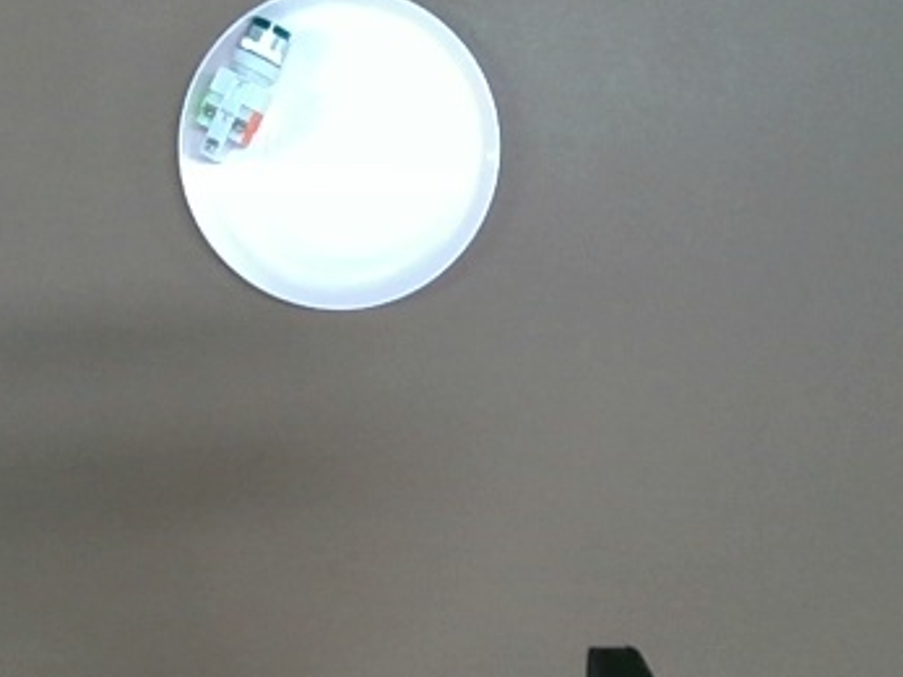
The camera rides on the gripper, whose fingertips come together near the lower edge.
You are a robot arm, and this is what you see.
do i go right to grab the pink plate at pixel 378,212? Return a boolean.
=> true
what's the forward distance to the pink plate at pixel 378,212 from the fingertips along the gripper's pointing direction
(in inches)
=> 17.3 inches
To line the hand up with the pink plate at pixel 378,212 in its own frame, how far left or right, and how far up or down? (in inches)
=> right 1.1 inches, up 2.5 inches
